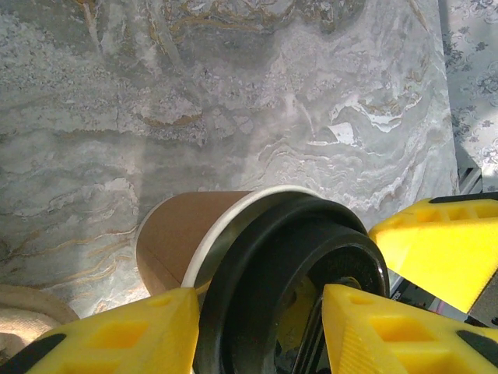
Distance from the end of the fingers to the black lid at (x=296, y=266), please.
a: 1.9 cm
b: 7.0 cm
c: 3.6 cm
a: 1.9 cm
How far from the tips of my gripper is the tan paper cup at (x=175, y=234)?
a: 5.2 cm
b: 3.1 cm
a: 5.2 cm
